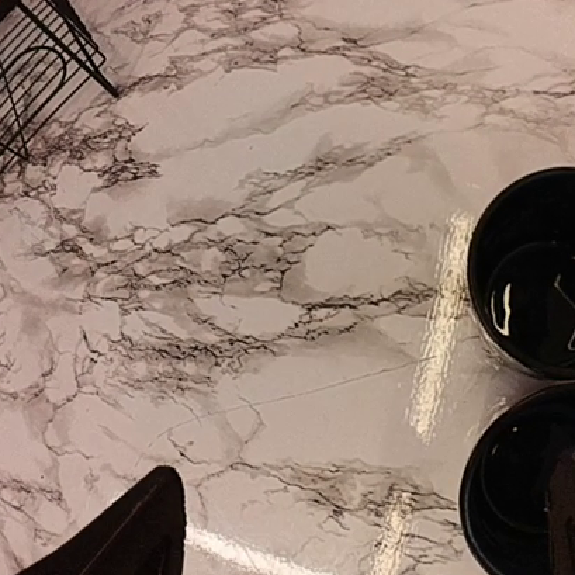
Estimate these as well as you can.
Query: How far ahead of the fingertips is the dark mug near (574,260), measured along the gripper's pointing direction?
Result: approx. 16.3 cm
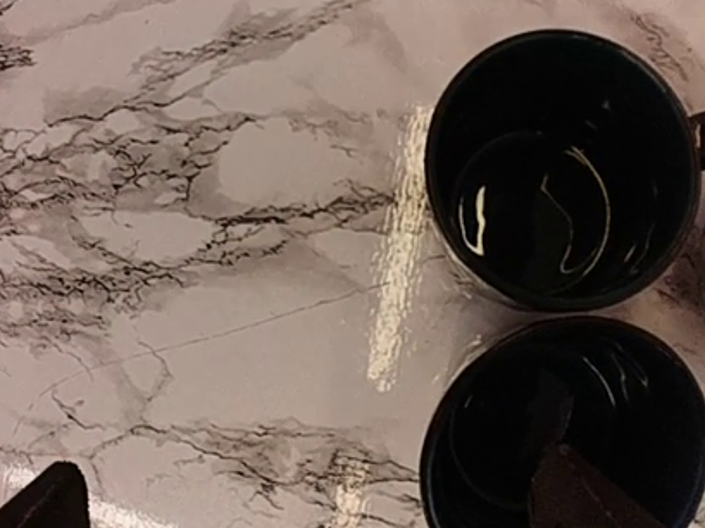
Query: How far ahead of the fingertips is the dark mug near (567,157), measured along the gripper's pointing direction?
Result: approx. 15.9 cm
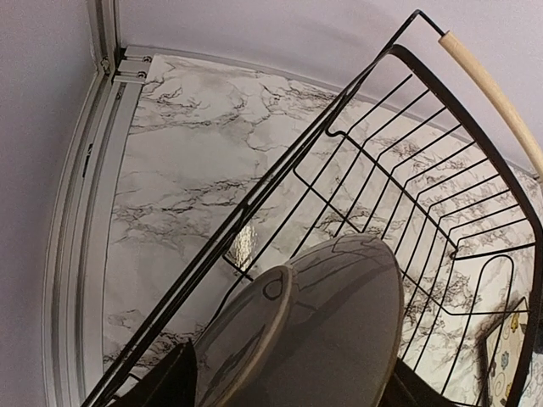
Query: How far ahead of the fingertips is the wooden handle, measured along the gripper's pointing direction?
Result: approx. 19.1 cm
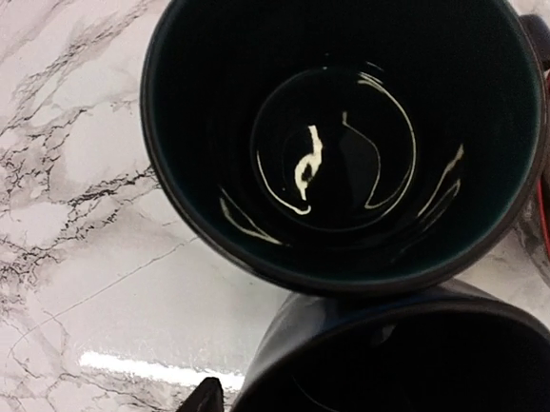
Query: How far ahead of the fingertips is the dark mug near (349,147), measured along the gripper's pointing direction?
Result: approx. 7.5 cm
